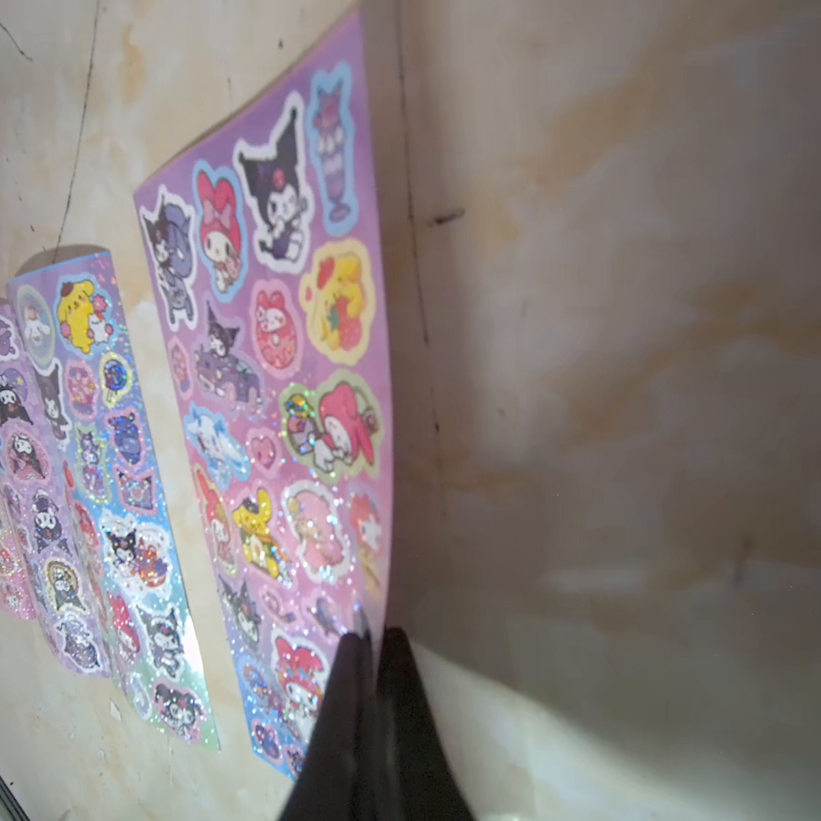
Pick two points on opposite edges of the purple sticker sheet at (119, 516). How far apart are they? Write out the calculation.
Actual size ≈ 16.8 cm
Endpoints: (57, 265), (173, 731)
Size in pixels = √((173 - 57)² + (731 - 265)²) = 480 px
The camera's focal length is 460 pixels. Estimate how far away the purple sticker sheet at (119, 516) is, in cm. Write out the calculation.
Depth = focal length · actual size / size in pixels = 460 · 16.8 / 480 = 16.1 cm
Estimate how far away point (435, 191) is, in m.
0.076
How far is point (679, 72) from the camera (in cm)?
5.4
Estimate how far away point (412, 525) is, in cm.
9.4
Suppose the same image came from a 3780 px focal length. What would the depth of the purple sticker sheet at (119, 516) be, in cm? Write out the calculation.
Depth = focal length · actual size / size in pixels = 3780 · 16.8 / 480 = 132.3 cm
